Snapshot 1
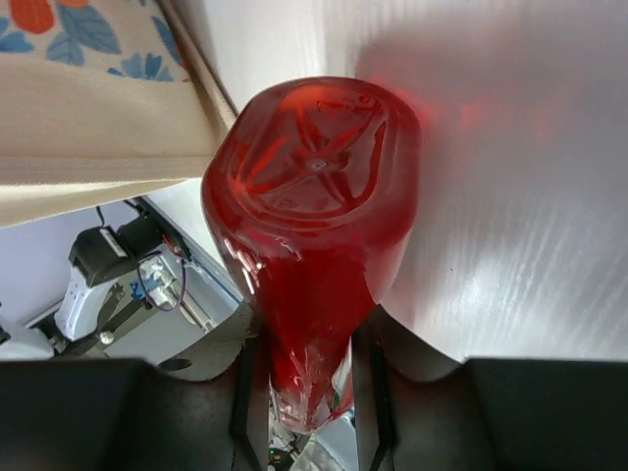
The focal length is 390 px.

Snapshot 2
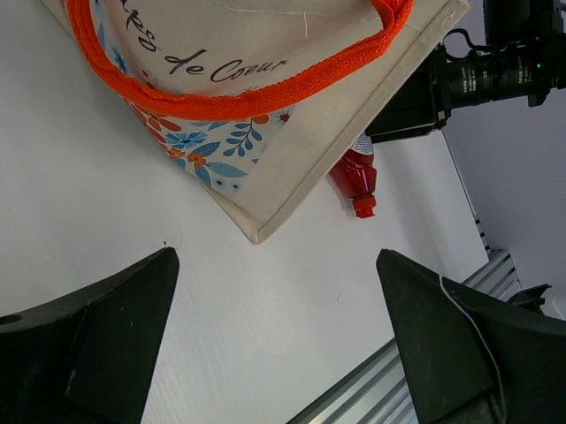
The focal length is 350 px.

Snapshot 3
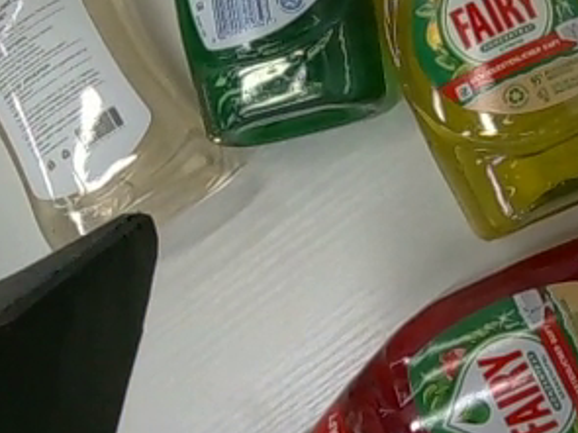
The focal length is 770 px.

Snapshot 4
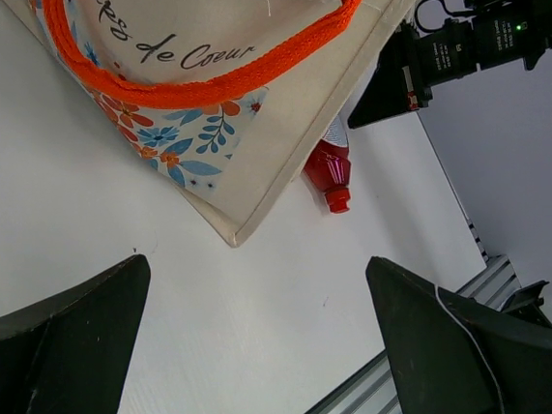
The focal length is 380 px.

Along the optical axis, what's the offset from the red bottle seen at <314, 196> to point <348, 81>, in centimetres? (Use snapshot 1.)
2.2 cm.
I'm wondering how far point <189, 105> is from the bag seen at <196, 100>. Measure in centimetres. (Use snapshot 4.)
0.7 cm.
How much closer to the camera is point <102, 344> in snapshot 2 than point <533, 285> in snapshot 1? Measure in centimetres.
3.8 cm.
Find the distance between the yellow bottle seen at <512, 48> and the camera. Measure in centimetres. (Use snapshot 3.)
30.2 cm.
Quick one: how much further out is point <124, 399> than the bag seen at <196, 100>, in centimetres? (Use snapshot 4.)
4.4 cm.
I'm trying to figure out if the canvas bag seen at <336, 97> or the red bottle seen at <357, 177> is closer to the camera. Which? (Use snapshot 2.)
The canvas bag.
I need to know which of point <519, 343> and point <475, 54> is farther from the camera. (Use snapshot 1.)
Point <519, 343>.
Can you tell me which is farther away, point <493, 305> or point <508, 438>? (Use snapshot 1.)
Point <493, 305>.
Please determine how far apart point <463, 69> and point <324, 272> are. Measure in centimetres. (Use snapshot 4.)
26.5 cm.
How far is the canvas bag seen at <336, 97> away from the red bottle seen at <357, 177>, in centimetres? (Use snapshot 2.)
20.4 cm.
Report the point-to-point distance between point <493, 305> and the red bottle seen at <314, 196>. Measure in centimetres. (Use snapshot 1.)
9.7 cm.
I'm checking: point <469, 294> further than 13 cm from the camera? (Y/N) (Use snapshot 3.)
Y.
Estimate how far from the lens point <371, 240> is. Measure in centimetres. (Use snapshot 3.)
36.3 cm.
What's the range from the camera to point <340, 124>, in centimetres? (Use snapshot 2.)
26.9 cm.
